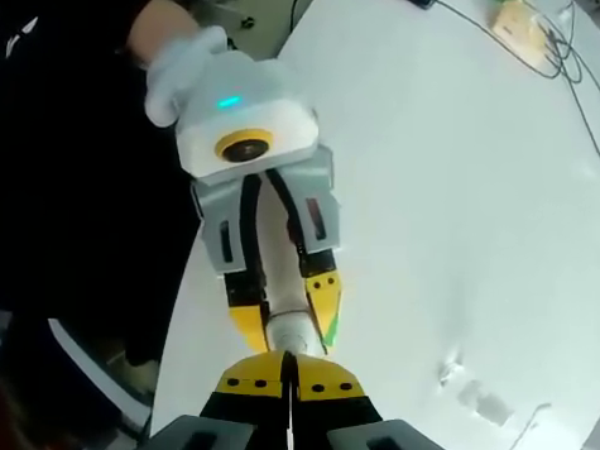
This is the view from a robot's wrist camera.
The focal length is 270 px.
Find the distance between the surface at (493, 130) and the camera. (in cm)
25.1
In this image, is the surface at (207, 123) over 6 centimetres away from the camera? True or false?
true
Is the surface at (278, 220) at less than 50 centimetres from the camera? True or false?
true
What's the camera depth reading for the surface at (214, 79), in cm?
10.2
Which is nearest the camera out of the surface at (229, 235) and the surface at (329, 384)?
surface at (329, 384)
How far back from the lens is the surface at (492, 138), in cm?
25.0
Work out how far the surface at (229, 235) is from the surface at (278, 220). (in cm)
7.4
